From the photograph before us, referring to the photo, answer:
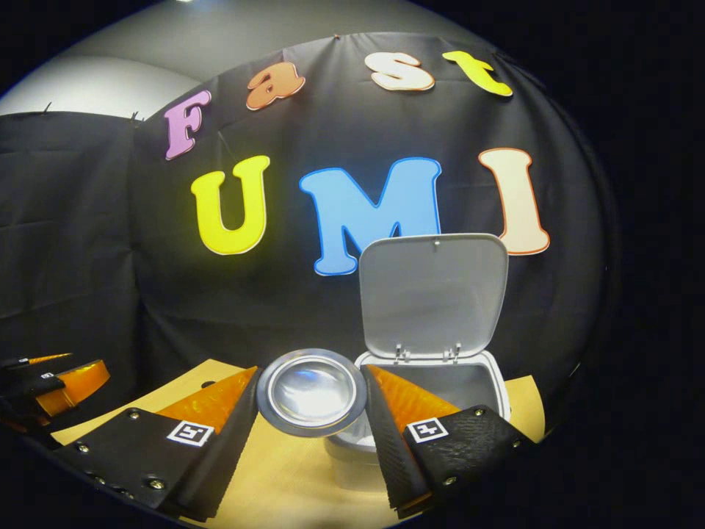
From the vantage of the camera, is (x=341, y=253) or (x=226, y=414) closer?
(x=226, y=414)

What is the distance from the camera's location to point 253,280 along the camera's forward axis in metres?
0.589

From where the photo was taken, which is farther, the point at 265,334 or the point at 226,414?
the point at 265,334

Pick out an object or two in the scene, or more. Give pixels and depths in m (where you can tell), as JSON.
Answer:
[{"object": "bin", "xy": [435, 368], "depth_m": 0.288}, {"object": "desktop", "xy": [287, 485]}]

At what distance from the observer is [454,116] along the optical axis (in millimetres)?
438

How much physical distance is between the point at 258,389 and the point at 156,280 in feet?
2.781

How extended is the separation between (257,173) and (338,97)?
0.331 m

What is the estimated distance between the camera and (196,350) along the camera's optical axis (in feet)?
2.151

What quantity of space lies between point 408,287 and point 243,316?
20.43 inches

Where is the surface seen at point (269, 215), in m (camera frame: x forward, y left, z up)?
(0.559, 0.207, 0.142)

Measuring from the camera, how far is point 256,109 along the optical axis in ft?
1.694

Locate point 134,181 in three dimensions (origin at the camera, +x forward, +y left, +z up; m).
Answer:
(0.601, 0.885, 0.420)

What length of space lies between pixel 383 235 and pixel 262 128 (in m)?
0.476

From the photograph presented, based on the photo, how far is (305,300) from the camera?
578mm

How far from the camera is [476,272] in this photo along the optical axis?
25.8cm

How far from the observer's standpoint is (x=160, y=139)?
55.5cm

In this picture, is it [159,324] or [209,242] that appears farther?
[159,324]

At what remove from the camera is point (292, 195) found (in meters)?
0.543
